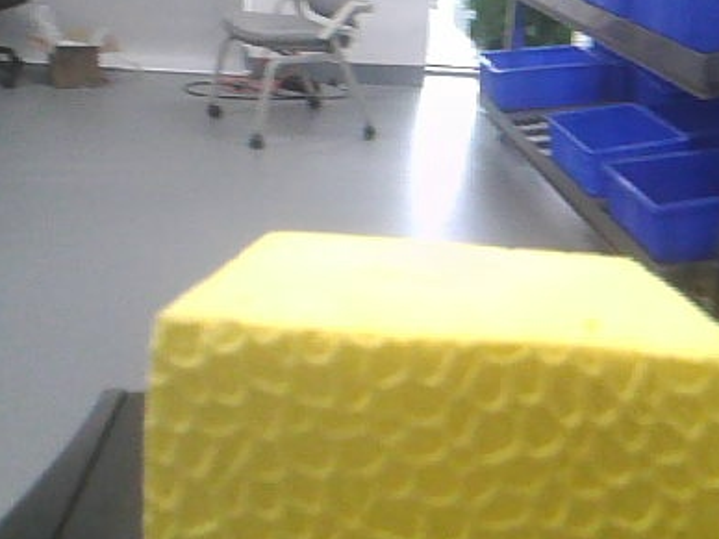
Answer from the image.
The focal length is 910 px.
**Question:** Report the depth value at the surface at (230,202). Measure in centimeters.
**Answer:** Estimated at 311.1cm.

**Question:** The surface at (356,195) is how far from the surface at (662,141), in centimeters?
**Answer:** Approximately 109.0cm.

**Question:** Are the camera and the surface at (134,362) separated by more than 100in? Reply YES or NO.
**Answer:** NO

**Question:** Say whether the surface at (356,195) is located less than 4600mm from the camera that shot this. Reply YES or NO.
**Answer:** YES

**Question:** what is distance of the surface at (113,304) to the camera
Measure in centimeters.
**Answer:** It's roughly 244.0cm from the lens.

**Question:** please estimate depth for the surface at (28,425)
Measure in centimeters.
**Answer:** Depth: 195.7cm.

